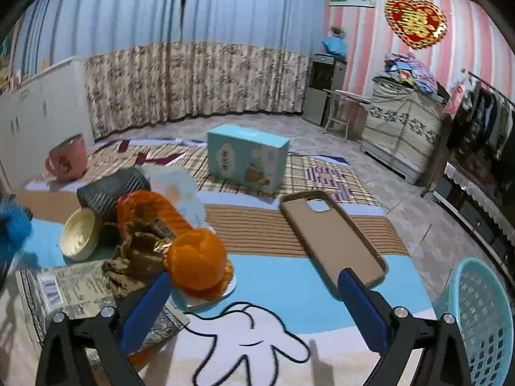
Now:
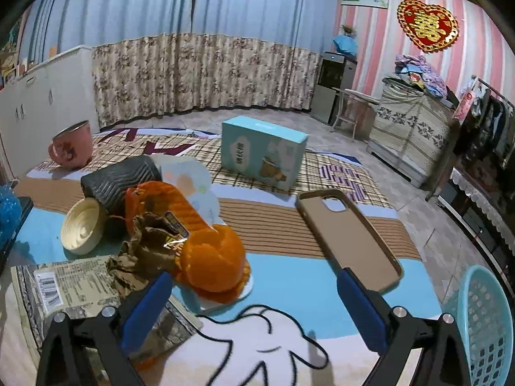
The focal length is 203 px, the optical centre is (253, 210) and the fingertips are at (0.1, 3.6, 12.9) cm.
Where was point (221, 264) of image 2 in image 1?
[202, 263]
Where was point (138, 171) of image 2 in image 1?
[129, 182]
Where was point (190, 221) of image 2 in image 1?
[177, 227]
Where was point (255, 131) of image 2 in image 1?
[238, 139]
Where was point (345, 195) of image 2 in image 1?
[329, 196]
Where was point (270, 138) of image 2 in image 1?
[252, 145]
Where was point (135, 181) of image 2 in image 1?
[126, 191]
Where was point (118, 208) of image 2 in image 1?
[112, 216]
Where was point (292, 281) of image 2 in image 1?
[275, 280]
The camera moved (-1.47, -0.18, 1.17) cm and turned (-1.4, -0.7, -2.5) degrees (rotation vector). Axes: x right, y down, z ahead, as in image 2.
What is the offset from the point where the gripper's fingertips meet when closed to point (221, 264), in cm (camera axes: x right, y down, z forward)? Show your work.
Same point in image 1: (202, 263)
Lens distortion: too large to triangulate
Estimated depth ~ 12.2 cm
Right of the camera = (x - centre x) * depth / focal length = (221 - 253) * 12.2 / 203 = -1.9 cm
Down from the camera = (y - centre y) * depth / focal length = (264 - 210) * 12.2 / 203 = 3.2 cm
Offset = (right, down, depth) - fingertips = (-1.9, 3.2, 12.2) - (0.1, 3.6, 12.9) = (-2.0, -0.4, -0.7) cm
Between the fingers? maybe
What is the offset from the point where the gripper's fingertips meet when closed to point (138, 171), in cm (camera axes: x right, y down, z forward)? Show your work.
Same point in image 1: (129, 182)
Lens distortion: too large to triangulate
Estimated depth ~ 16.4 cm
Right of the camera ~ -10.6 cm
Down from the camera ~ -3.6 cm
Offset = (right, down, depth) - fingertips = (-10.6, -3.6, 16.4) - (0.1, 3.6, 12.9) = (-10.7, -7.2, 3.5) cm
Between the fingers? no
